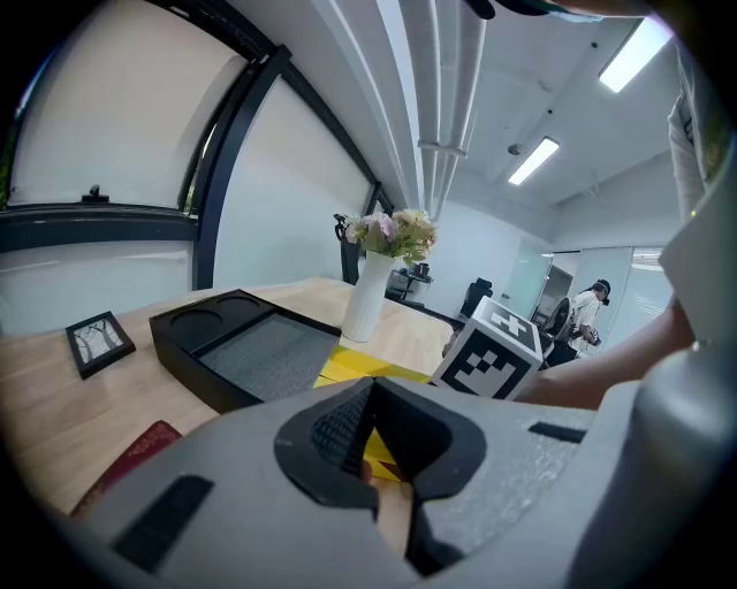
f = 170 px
> Depth order question: does the spot at pixel (395, 244) come after the spot at pixel (354, 142) going away from the camera?
no
> Depth-wise, the spot at pixel (321, 212) or the spot at pixel (499, 154): which comes first?
spot at pixel (321, 212)
> Which object has the greater depth, the spot at pixel (233, 241) or the spot at pixel (365, 295)?
spot at pixel (233, 241)
> How far does the camera sit from the spot at pixel (477, 268) in centimetres?
330.5
